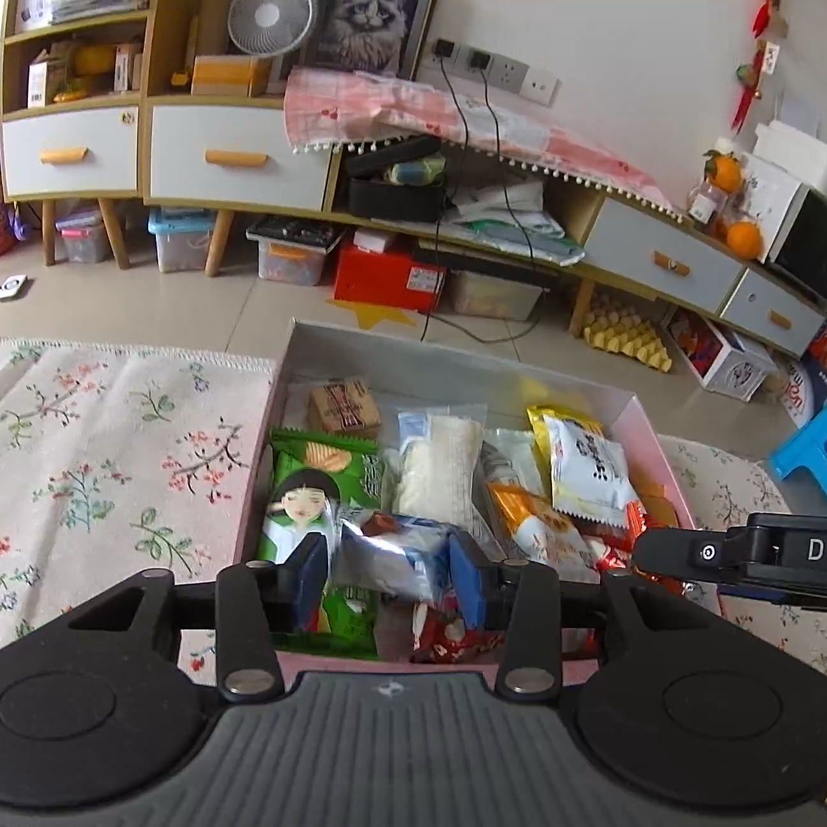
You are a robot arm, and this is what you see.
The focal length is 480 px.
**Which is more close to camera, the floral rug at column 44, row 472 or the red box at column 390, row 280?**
floral rug

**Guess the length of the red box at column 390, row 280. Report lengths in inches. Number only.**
8.9

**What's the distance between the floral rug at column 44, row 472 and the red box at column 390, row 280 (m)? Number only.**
0.839

